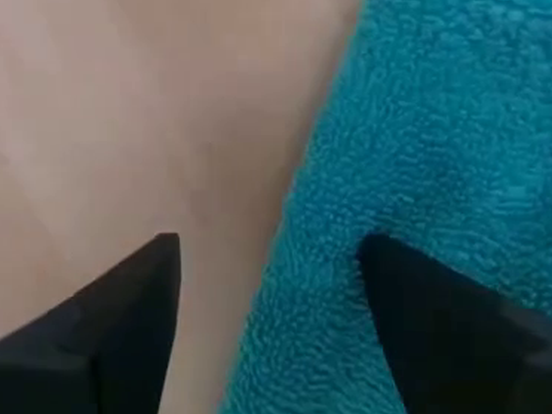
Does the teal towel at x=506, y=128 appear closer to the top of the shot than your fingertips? Yes
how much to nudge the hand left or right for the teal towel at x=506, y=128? Right by 2.0 inches
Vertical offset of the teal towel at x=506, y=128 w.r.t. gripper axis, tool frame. Up by 1.1 inches
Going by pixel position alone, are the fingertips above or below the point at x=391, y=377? Above
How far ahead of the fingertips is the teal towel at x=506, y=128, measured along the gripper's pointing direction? ~0.4 inches
